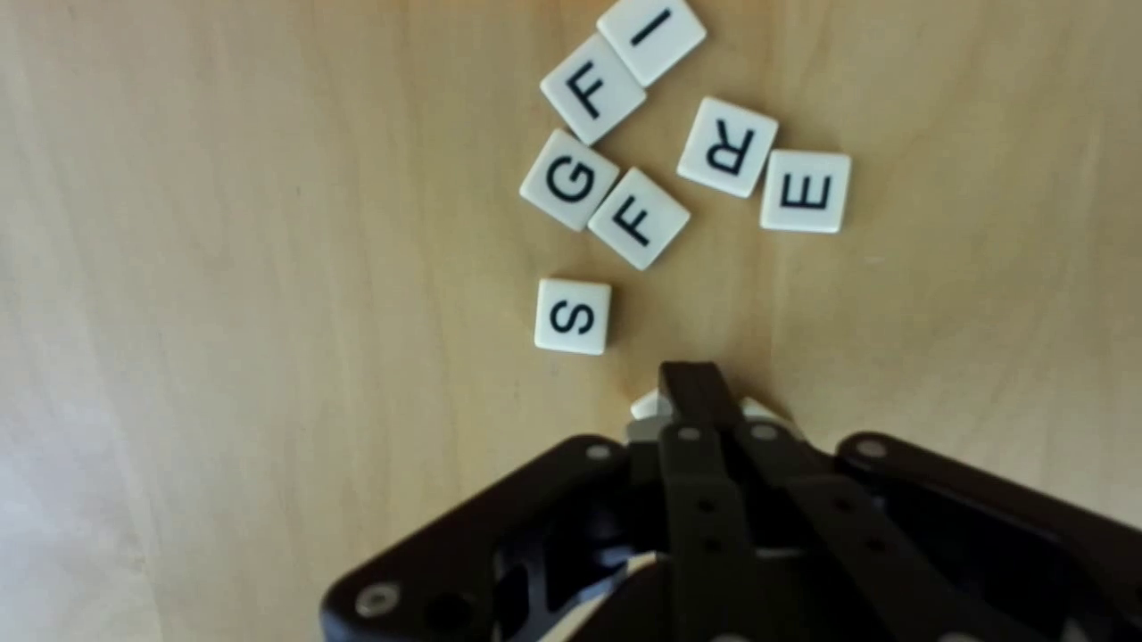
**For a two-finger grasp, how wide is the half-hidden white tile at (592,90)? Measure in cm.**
1.8 centimetres

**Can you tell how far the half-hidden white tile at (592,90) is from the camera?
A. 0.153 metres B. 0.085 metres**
A

